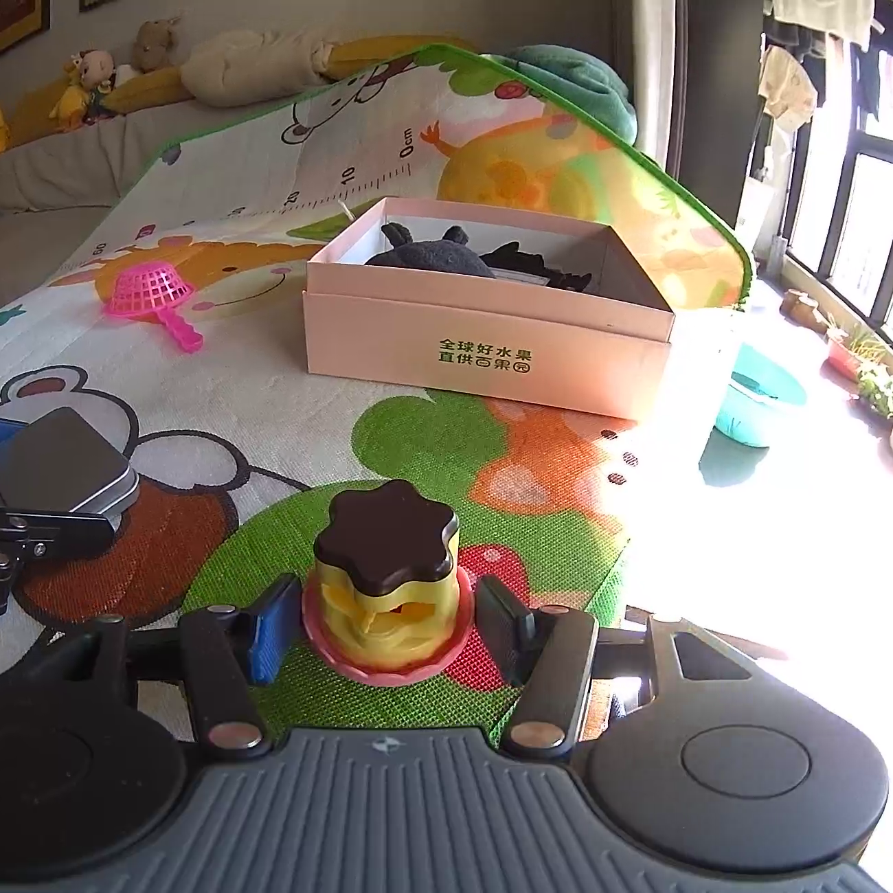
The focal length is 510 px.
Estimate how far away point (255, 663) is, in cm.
9.4
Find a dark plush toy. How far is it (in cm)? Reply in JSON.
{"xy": [503, 258], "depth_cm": 35.2}
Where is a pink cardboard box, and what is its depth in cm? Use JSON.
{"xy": [514, 339], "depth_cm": 24.9}
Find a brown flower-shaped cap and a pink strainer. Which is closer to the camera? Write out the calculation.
Brown flower-shaped cap: at (388, 538), depth ≈ 11.6 cm
Pink strainer: at (152, 286), depth ≈ 35.7 cm
Depths: 11.6 < 35.7
Closer to the camera: brown flower-shaped cap
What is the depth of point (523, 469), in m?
0.233
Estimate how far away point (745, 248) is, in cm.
35.2
